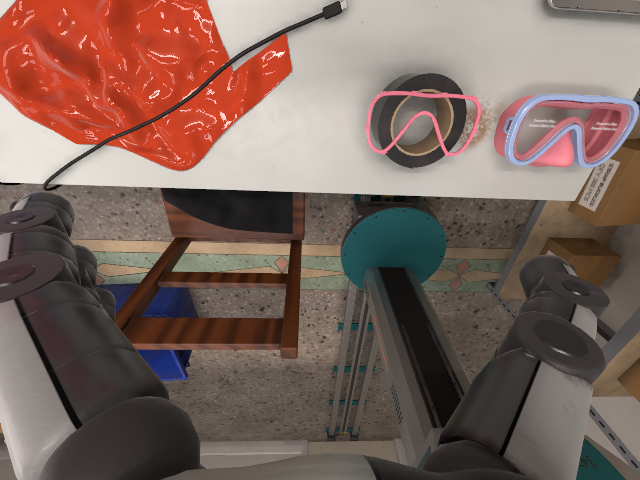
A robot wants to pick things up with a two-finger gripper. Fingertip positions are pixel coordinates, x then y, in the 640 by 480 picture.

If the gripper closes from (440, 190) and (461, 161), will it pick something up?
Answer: No

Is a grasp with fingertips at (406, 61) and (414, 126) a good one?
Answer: Yes

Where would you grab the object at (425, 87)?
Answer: [[412, 64], [415, 124]]

